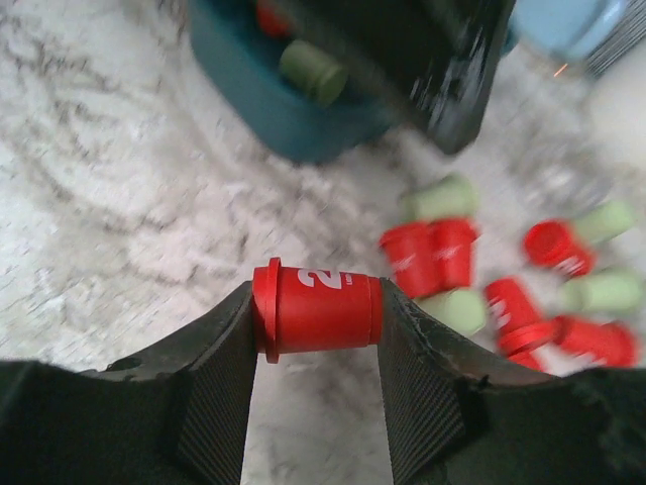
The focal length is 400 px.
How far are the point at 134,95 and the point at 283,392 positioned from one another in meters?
0.206

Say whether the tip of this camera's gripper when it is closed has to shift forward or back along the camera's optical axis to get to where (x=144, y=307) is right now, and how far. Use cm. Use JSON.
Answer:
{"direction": "forward", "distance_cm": 5.4}

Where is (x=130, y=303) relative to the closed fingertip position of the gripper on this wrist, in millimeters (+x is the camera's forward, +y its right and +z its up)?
(53, -94, -12)

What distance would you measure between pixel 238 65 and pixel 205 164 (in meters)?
0.064

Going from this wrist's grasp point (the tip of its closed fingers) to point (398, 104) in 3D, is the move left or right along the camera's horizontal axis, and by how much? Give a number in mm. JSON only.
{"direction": "right", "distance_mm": 23}

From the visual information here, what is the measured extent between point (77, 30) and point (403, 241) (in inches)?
10.12

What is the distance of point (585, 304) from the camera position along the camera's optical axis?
10.72 inches

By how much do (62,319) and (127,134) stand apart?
115mm

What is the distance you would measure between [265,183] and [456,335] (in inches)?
7.35

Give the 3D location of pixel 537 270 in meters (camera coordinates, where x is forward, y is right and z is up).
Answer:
(0.298, 0.160, -0.019)

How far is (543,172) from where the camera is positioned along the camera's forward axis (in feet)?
1.148

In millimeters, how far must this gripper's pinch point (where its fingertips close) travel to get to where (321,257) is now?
98

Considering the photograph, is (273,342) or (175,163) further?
(175,163)

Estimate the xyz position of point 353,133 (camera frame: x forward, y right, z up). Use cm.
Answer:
(24.1, 1.7, 6.8)

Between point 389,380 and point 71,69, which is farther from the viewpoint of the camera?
point 71,69

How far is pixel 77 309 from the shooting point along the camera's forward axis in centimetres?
19.3

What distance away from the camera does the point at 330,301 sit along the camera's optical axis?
12.8 centimetres

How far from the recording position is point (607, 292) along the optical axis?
27.3cm

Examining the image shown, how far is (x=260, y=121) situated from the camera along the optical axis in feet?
0.778

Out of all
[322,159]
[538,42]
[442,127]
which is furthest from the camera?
[538,42]

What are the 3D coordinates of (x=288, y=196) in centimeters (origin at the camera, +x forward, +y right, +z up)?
(25.7, -2.4, 3.1)

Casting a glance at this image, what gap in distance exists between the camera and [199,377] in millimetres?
73

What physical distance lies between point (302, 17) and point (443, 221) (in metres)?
0.190

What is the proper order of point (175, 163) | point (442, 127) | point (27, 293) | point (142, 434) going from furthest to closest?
point (175, 163), point (27, 293), point (442, 127), point (142, 434)

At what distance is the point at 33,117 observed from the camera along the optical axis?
228 millimetres

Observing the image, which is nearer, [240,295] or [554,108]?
[240,295]

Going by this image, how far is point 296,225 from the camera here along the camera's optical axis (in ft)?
0.819
